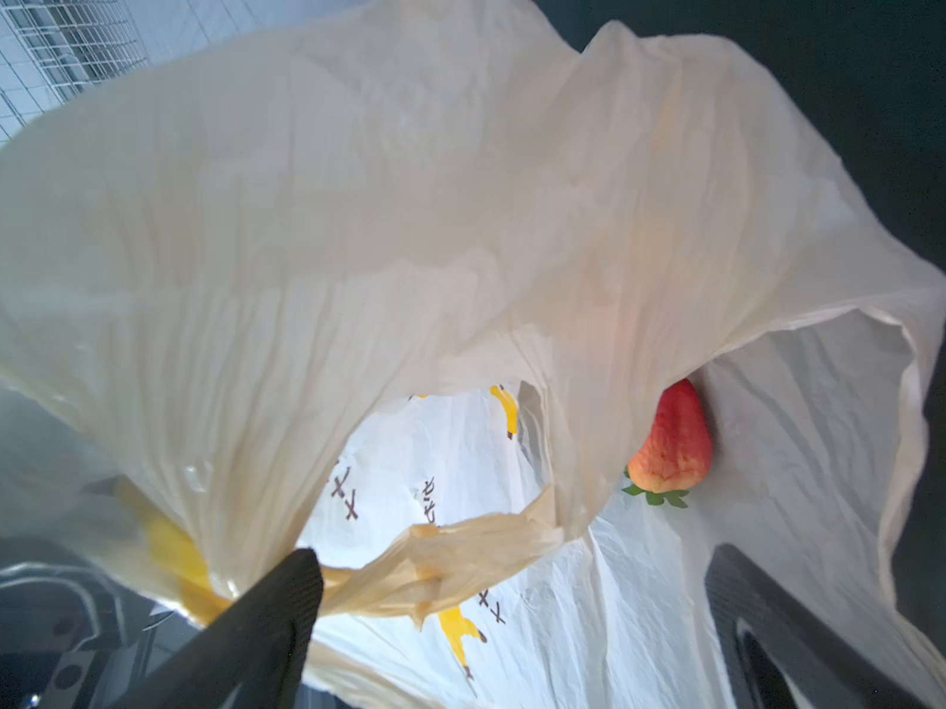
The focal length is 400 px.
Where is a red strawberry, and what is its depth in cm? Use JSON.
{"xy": [673, 441], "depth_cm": 23.1}
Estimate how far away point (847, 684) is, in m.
0.060
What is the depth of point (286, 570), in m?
0.087
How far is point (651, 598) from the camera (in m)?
0.259
